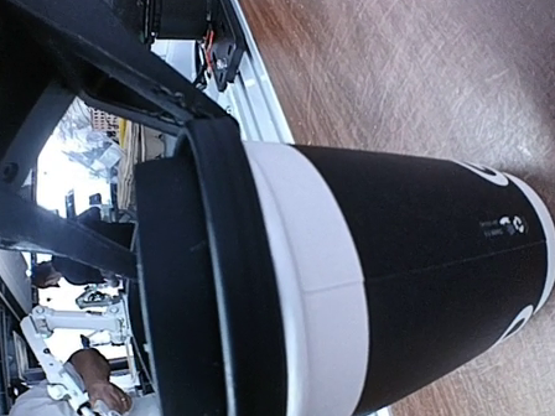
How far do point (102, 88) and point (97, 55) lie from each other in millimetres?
39

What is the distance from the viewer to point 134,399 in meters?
0.967

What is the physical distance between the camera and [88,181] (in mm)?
3517

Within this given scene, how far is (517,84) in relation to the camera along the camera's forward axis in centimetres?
13.1

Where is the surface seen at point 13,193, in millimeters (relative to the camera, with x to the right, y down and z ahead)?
(-60, -4, 83)

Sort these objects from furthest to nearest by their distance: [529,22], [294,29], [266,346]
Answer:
[294,29]
[529,22]
[266,346]

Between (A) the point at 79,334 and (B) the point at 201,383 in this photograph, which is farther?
(A) the point at 79,334

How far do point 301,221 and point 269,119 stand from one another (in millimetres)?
270

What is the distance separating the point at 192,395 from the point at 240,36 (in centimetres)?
35.7

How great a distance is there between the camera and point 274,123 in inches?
12.72

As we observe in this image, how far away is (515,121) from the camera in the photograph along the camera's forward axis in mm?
134

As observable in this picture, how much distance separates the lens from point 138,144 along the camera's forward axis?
2.399ft

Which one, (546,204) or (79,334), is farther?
(79,334)

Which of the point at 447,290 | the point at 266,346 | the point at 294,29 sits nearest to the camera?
the point at 266,346

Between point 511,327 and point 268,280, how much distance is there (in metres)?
0.085

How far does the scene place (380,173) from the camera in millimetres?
91

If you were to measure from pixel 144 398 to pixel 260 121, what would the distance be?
35.78 inches

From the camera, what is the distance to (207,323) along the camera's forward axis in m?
0.065

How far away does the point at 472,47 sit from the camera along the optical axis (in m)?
0.147

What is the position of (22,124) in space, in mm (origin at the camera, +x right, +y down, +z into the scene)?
(-85, -30, 122)

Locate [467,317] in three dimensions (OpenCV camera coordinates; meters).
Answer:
(0.044, 0.025, 0.087)

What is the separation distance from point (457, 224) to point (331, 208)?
1.39 inches

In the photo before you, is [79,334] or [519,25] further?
[79,334]
